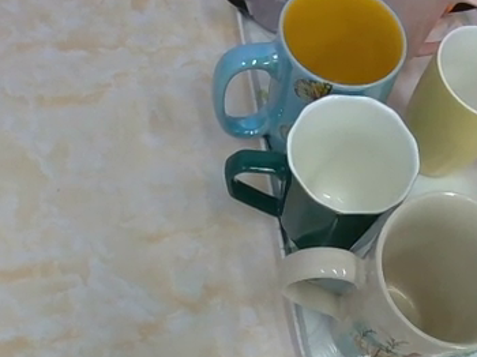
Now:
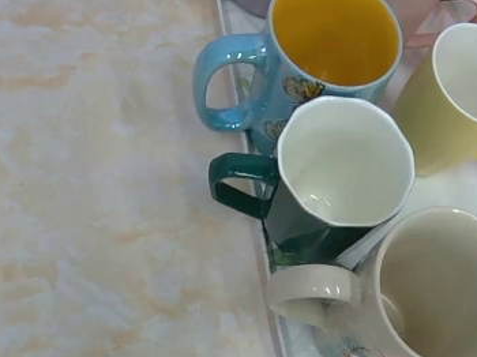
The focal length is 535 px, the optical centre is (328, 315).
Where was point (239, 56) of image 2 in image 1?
[253, 63]
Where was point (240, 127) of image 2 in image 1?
[258, 133]
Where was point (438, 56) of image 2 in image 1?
[443, 57]
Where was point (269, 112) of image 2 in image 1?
[284, 117]
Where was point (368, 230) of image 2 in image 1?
[375, 218]
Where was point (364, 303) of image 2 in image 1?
[368, 284]
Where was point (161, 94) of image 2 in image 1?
[186, 107]
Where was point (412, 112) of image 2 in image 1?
[422, 114]
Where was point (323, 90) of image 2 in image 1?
[331, 90]
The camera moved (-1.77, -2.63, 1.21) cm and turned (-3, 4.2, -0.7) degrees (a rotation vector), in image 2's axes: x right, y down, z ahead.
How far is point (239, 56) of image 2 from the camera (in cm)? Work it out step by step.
Same point in image 1: (253, 63)
Lens distortion: small
Without the rotation = (253, 63) rotated by (3, -4.2, 0.7) degrees = (213, 23)
Shift in y = 23 - 56 = -33 px
Pixels from centre = 23 - 315 = -292 px
Depth = (focal length · move down - pixels from centre · move ahead) / shift = (535 · (-2.63) - (-292) · 1.21) / (-33) = (-1407.05 - (-353.32)) / (-33) = -1053.73 / (-33) = 31.9 cm
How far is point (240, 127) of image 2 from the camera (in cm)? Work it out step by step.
Same point in image 1: (258, 133)
Lens distortion: small
Without the rotation = (258, 133) rotated by (3, -4.2, 0.7) degrees = (218, 98)
Shift in y = 98 - 127 = -29 px
Pixels from centre = 98 - 315 = -217 px
Depth = (focal length · move down - pixels from centre · move ahead) / shift = (535 · (-2.63) - (-217) · 1.21) / (-29) = (-1407.05 - (-262.57)) / (-29) = -1144.48 / (-29) = 39.5 cm
